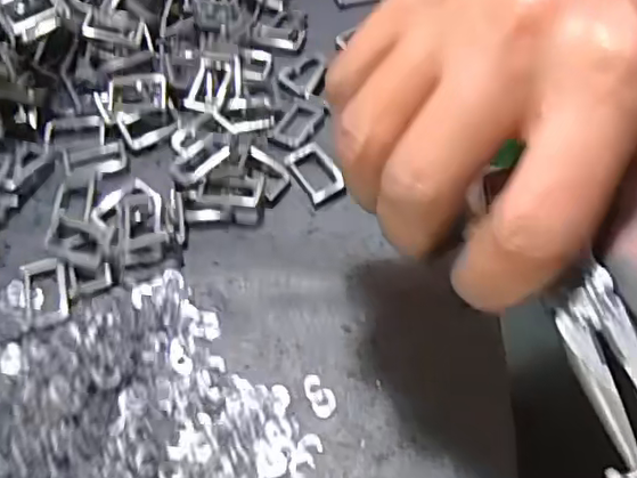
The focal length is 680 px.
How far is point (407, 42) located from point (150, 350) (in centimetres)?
13.3

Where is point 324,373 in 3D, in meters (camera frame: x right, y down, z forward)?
(0.002, 0.044, 0.232)

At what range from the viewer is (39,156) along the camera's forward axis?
0.920 feet

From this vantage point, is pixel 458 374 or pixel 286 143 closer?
pixel 458 374

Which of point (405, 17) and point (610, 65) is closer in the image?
point (610, 65)

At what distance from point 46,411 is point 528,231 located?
155 millimetres

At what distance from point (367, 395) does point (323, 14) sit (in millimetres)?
203

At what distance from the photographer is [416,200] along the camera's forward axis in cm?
16.2

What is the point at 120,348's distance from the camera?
23.0 centimetres

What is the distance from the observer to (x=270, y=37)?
32.5cm

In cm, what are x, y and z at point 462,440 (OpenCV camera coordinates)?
(4.5, 6.2, 21.9)

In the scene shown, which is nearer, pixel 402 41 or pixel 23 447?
pixel 402 41

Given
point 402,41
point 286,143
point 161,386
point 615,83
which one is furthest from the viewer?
point 286,143

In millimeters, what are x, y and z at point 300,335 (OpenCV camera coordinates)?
(-6, 33, 240)

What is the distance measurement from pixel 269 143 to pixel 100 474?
0.143 meters

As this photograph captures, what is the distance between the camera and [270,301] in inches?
9.73

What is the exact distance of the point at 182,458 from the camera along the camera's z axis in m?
0.212

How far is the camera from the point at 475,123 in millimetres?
159

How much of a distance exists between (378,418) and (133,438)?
76 millimetres

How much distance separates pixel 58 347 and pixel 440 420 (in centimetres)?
12.7

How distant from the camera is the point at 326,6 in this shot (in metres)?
0.349

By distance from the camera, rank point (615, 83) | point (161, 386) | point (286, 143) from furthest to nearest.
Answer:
point (286, 143) → point (161, 386) → point (615, 83)

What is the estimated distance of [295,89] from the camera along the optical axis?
30.7 centimetres
